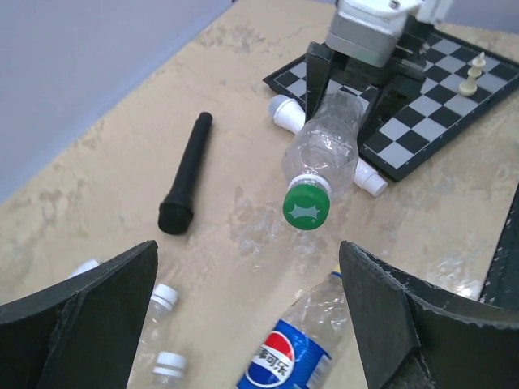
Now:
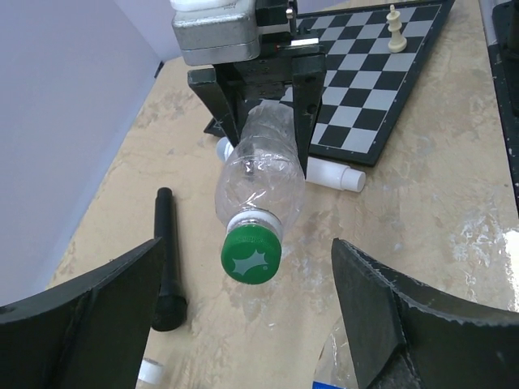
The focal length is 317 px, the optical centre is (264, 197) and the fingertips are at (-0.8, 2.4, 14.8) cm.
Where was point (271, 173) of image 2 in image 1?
[339, 155]
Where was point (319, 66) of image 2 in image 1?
[413, 90]
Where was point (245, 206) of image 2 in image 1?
[313, 170]
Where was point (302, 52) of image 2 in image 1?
[408, 73]
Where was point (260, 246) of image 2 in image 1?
[319, 204]
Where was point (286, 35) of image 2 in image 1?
[401, 53]
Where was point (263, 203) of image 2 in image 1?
[327, 173]
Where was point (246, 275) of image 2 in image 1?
[297, 220]
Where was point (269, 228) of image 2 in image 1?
[327, 195]
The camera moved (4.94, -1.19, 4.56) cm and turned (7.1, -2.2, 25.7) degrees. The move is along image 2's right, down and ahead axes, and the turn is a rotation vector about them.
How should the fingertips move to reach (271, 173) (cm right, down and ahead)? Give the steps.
In image 1: (339, 155)
Lens distortion: small
Corrected for the turn = (339, 155) rotated by (-7.1, 2.2, -25.7) degrees = (333, 162)
Disparity in x = 333 - 271 = 62 px
Pixels from centre = 333 - 264 = 69 px
Depth = (focal length × move right - pixels from centre × move ahead) / disparity = (317 × 4.94 - 69 × 4.56) / 62 = (1565.98 - 314.64) / 62 = 1251.34 / 62 = 20.2 cm
Right of the camera = (x - centre x) × depth / focal length = (271 - 264) × 20.2 / 317 = 0.4 cm
Down from the camera = (y - centre y) × depth / focal length = (173 - 197) × 20.2 / 317 = -1.5 cm
Offset = (right, down, depth) - fingertips = (0.4, -1.5, 20.2) - (-0.8, 2.4, 14.8) = (1.2, -3.9, 5.4) cm
Would the fingertips close on that exact spot? no
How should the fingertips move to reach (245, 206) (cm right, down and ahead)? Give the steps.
In image 1: (313, 170)
Lens distortion: small
Corrected for the turn = (313, 170) rotated by (-7.1, 2.2, -25.7) degrees = (317, 187)
Disparity in x = 317 - 245 = 72 px
Pixels from centre = 317 - 264 = 53 px
Depth = (focal length × move right - pixels from centre × move ahead) / disparity = (317 × 4.94 - 53 × 4.56) / 72 = (1565.98 - 241.68) / 72 = 1324.3 / 72 = 18.4 cm
Right of the camera = (x - centre x) × depth / focal length = (245 - 264) × 18.4 / 317 = -1.1 cm
Down from the camera = (y - centre y) × depth / focal length = (206 - 197) × 18.4 / 317 = 0.5 cm
Offset = (right, down, depth) - fingertips = (-1.1, 0.5, 18.4) - (-0.8, 2.4, 14.8) = (-0.3, -1.9, 3.6) cm
Would the fingertips close on that exact spot? no
